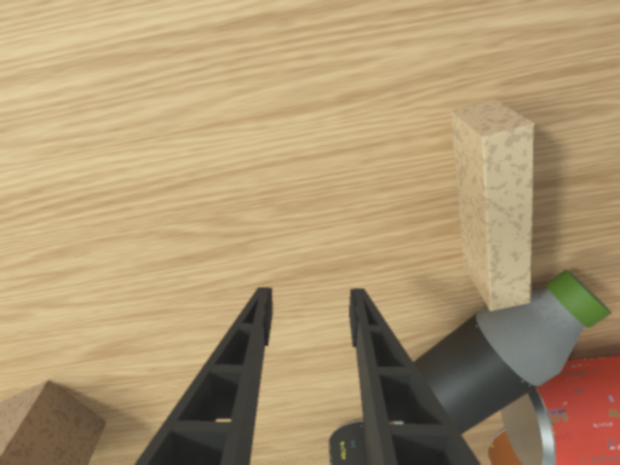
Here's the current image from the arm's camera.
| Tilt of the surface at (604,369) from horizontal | 75° |
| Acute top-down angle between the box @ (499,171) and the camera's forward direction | 13° |
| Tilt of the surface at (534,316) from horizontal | 68° |
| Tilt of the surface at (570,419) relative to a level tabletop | 55° |
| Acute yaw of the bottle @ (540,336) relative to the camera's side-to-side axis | 52° |
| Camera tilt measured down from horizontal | 58° |
